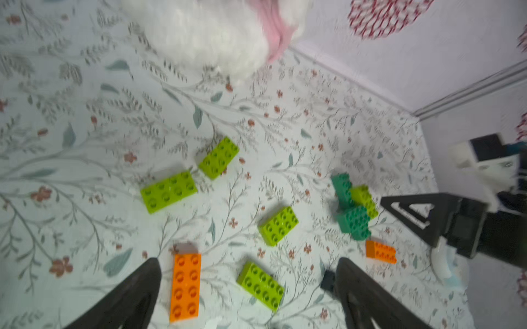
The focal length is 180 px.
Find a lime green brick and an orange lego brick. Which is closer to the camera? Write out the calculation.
Lime green brick: at (255, 280), depth ≈ 25.6 cm
Orange lego brick: at (187, 263), depth ≈ 22.6 cm
Depths: 22.6 < 25.6
Closer to the camera: orange lego brick
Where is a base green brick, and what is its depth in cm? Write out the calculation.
Location: (279, 225)
Opposite edges: (263, 238), (294, 214)
Size in pixels = √((294 − 263)² + (238 − 214)²) = 39 px
Real size ≈ 6.5 cm
Depth = focal length × real size ÷ size in pixels = 180 × 6.5 ÷ 39 = 30.0 cm
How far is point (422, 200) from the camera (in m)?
0.273
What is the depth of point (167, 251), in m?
0.236
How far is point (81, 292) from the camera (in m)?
0.193
